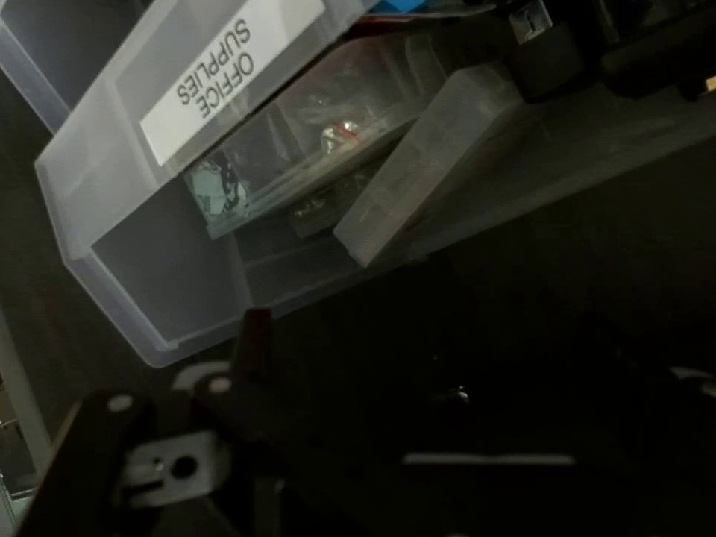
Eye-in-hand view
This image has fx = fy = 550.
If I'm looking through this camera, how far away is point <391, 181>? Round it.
24 cm.
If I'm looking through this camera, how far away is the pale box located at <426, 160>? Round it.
23 cm.
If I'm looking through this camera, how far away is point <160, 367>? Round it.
27 cm.
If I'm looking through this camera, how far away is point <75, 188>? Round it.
23 cm.
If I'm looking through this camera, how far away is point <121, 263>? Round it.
26 cm.
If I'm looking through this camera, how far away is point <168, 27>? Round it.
18 cm.
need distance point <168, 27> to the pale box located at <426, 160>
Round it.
11 cm.
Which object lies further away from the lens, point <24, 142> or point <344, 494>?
Point <24, 142>.
